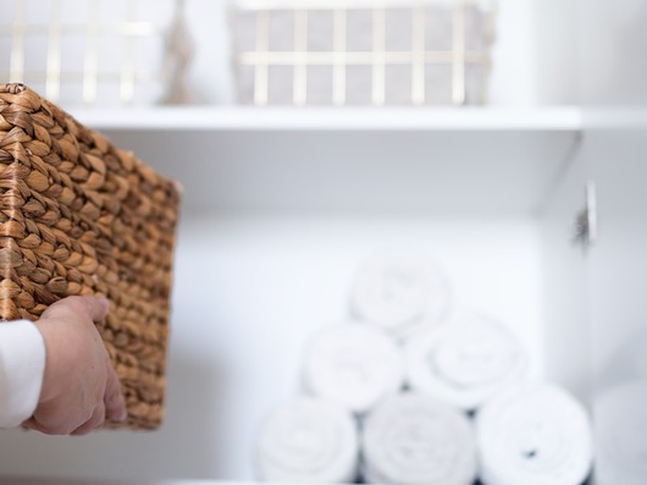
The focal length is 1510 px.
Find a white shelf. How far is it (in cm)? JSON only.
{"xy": [326, 117], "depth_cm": 179.0}
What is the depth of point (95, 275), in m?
1.436
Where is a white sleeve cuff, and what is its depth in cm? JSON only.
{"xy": [16, 371], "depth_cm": 115.1}
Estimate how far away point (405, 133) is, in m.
1.807
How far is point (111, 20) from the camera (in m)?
1.898
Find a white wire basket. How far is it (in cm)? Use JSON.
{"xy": [76, 39], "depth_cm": 190.2}
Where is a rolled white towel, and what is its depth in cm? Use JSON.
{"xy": [465, 361], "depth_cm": 183.2}
